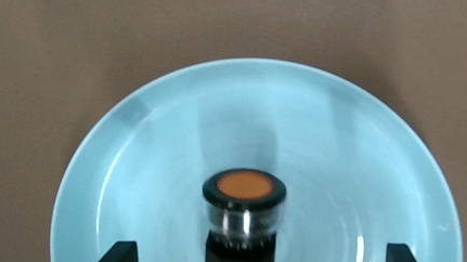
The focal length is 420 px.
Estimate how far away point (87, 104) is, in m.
0.200
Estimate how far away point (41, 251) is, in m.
0.212
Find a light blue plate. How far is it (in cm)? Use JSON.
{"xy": [367, 188], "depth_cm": 19.7}
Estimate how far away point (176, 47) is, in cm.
19.5
